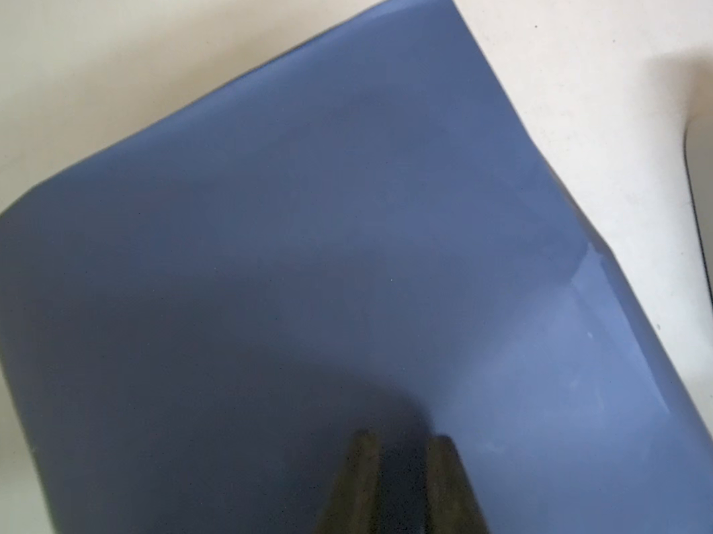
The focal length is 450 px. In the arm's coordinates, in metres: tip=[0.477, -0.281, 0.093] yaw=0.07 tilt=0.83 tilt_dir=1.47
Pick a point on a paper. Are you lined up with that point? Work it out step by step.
Paper: at (324, 262)
Going straight down, the gripper lands at: (405, 460)
Offset right in the image ≈ -0.019 m
Offset up in the image ≈ 0.038 m
Image right, in the arm's axes = (cos(yaw), sin(yaw)) = (cos(0.07), sin(0.07)) = (0.998, 0.070)
Image up, in the arm's axes = (-sin(yaw), cos(yaw)) = (-0.070, 0.998)
Move = offset right · image right + offset up · image up = -0.019 · (0.998, 0.070) + 0.038 · (-0.070, 0.998) = (-0.022, 0.037) m
Goal = tip + move = (0.477, -0.281) + (-0.022, 0.037) = (0.455, -0.244) m
Distance to move = √((-0.022)² + 0.037²) = 0.043 m
Lined up (within 0.02 m)? 0.043 ≥ 0.02, so no
